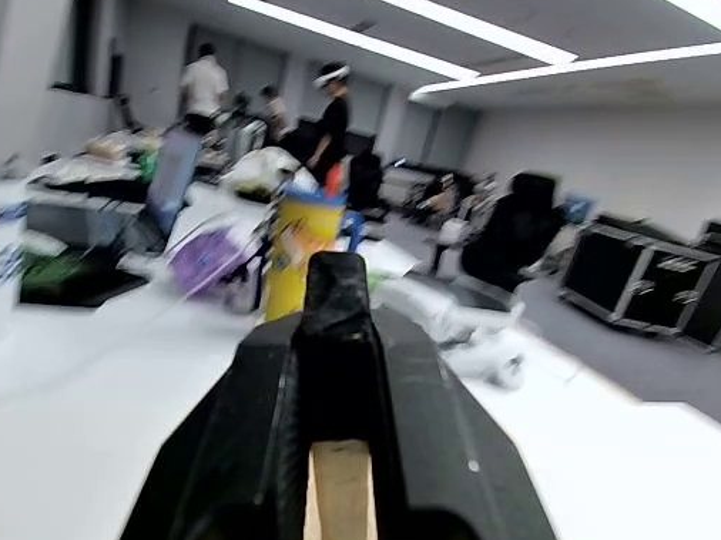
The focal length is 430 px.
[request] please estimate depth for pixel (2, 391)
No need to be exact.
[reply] 35 cm.
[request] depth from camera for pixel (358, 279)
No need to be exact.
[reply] 9 cm.
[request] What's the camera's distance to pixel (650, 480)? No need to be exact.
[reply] 47 cm.
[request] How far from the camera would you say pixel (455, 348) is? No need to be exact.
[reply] 69 cm.
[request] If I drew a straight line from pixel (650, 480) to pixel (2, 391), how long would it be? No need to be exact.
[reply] 65 cm.
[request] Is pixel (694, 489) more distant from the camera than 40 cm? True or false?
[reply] True.
